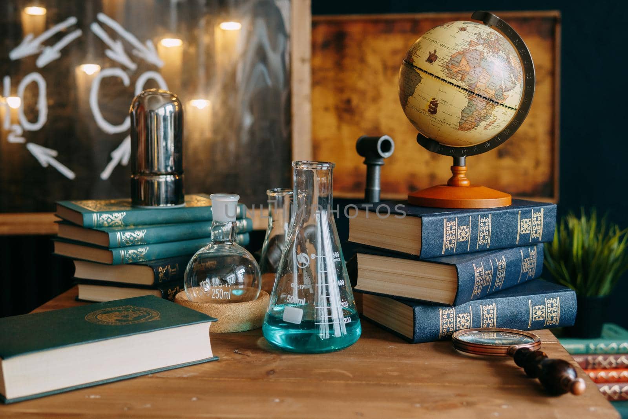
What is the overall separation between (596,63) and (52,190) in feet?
6.15

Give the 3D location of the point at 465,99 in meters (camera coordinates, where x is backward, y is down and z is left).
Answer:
(-0.81, -0.16, -0.22)

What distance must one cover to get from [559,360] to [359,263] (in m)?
0.30

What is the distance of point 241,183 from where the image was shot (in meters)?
1.64

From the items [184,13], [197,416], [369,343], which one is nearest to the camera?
[197,416]

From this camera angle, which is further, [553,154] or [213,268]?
[553,154]

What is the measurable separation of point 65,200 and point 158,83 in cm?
43

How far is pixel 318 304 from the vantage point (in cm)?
71

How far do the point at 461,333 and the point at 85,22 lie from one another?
52.4 inches

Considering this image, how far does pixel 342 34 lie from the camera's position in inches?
79.5

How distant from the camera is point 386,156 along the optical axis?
1.00m

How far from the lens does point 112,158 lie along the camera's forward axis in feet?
5.19

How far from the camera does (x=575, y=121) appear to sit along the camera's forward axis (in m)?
2.04

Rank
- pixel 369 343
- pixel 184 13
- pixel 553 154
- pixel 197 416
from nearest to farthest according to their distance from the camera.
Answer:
1. pixel 197 416
2. pixel 369 343
3. pixel 184 13
4. pixel 553 154

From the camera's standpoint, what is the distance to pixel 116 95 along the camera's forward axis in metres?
1.56

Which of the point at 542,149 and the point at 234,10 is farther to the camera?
the point at 542,149

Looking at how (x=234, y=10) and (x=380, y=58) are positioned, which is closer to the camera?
(x=234, y=10)

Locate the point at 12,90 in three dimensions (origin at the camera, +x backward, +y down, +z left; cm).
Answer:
(-154, -33, 83)

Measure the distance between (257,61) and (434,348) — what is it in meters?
1.10

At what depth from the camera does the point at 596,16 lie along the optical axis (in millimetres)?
2006

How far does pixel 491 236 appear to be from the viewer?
82cm

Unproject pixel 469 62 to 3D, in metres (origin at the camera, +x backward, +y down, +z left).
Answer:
(-0.79, -0.21, -0.22)

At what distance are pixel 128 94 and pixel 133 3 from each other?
0.25m
